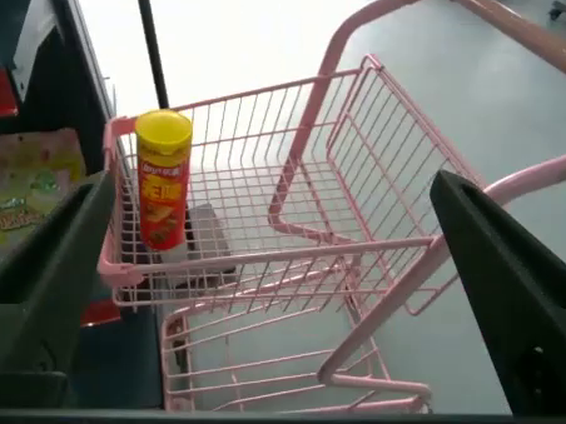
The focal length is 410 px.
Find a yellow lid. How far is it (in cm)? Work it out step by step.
Pixel: (163, 128)
Edge pixels: (135, 132), (192, 132)
Size in the image = 192 - 135 = 57 px
Physical size ≈ 6.6 cm
Distance from the camera = focal length × physical size / size in the image = 410 × 6.6 / 57 = 47.5 cm
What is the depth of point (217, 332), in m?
1.169
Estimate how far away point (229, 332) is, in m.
1.152
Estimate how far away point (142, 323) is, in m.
1.058
